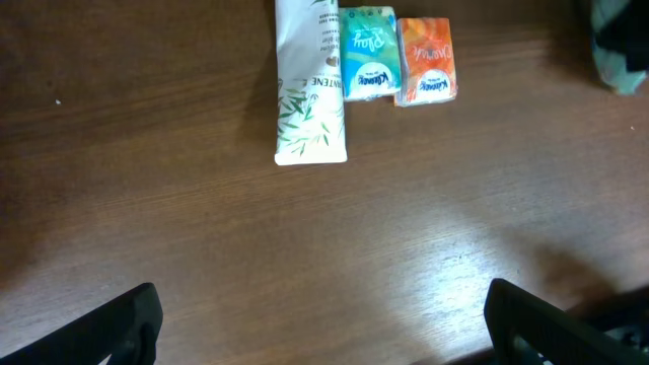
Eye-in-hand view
- left/right + up/down from the gripper's centerline to the teal packet @ (x=370, y=65)
- 3.8 centimetres to the right / 3.9 centimetres up
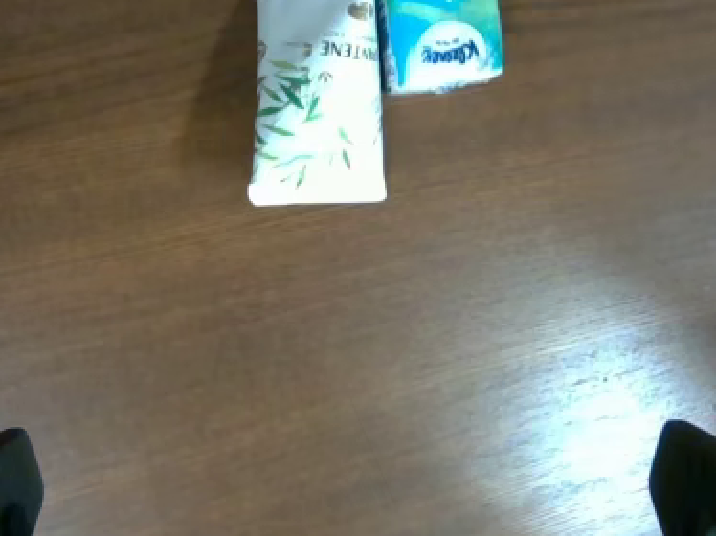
- left/right + up/down from the gripper's centerline to the mint wipes pouch @ (x=445, y=54)
- 4.4 centimetres to the right / 2.4 centimetres up
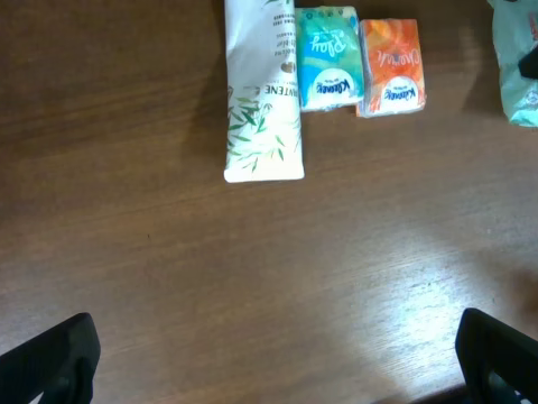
- left/right + up/down from the gripper's centerline to the mint wipes pouch @ (x=330, y=69)
- 3.9 centimetres to the right / 4.2 centimetres up
